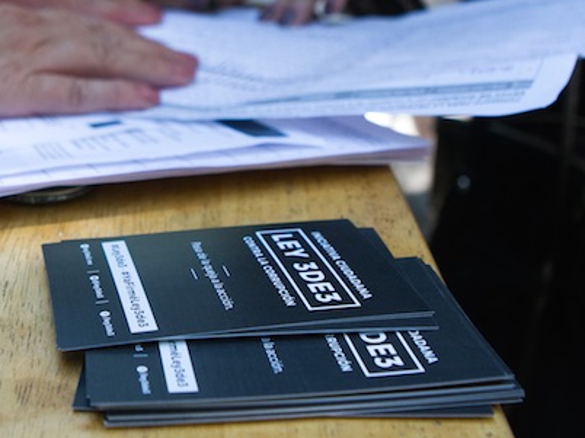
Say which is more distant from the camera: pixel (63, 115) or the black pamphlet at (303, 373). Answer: Pixel (63, 115) is further.
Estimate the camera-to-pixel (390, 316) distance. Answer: Depth: 42 centimeters.
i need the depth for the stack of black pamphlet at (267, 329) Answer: Depth: 42 centimeters.
